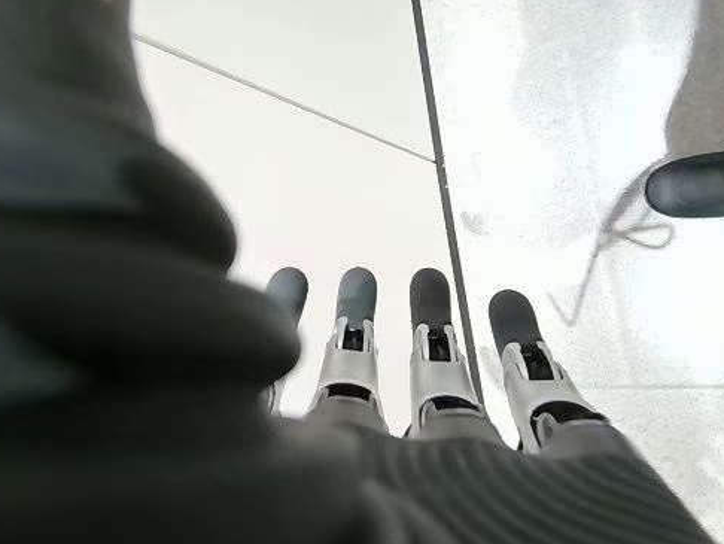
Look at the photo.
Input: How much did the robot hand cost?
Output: Can't tell the hand's cost from a photo.
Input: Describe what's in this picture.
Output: A robotic hand with dark fingertips and silvery finger links reaches over a bright, pale surface split by a dark line, with a blurry dark ribbed shape filling the left side.
Input: The point at pixel <611, 93> is how far from the camera? A rough figure will do.
Output: 55 cm.
Input: Work out how far the surface at <651, 427> is from the camera's viewpoint. A rough figure will do.
Output: 52 cm.
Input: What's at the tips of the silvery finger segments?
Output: Dark rounded pads
